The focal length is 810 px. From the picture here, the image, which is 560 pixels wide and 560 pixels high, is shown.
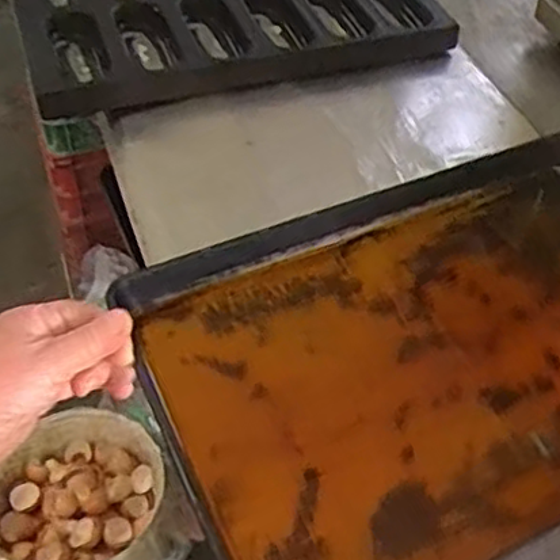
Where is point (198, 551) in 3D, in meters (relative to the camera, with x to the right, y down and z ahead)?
(-0.127, 0.430, 1.358)

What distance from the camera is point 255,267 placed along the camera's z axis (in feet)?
2.908

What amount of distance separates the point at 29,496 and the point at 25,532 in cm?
5.0

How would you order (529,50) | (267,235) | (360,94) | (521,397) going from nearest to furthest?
(521,397) < (267,235) < (360,94) < (529,50)

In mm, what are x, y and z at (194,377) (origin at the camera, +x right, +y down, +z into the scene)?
(-80, 91, 790)

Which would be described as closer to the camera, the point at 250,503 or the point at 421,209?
the point at 250,503

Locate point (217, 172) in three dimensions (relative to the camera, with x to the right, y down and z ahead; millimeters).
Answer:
(-78, -136, 1026)

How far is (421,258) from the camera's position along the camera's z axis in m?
0.907

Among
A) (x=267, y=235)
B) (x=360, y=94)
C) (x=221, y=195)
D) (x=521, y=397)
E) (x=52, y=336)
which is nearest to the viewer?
(x=52, y=336)

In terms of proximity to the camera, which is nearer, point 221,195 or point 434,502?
point 434,502

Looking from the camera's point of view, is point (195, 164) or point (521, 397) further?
point (195, 164)

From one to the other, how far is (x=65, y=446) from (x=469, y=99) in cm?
83.1

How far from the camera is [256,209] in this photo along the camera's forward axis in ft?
3.358

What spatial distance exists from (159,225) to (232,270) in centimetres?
16.7

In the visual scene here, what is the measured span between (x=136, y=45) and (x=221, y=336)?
59.2cm

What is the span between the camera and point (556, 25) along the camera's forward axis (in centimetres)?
126.4

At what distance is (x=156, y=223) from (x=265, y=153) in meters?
0.162

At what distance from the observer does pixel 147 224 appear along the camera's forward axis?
98.1 cm

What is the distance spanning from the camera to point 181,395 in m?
0.769

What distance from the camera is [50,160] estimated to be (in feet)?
5.110

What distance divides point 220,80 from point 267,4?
23.9cm

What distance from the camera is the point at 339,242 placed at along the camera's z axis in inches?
36.23

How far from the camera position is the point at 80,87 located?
1.058 m
